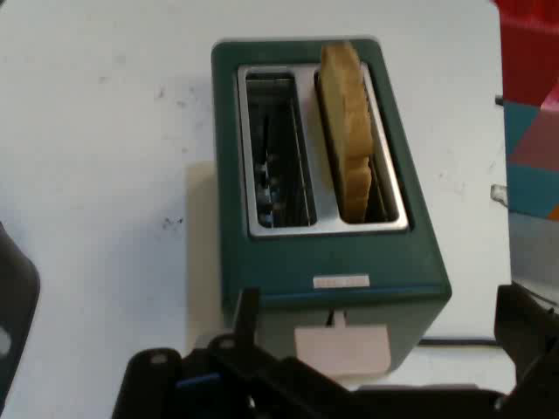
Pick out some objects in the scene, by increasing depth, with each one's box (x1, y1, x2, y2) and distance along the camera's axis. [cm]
- bread slice: [320, 42, 374, 223], 28.7 cm
- green toaster: [211, 38, 452, 373], 29.5 cm

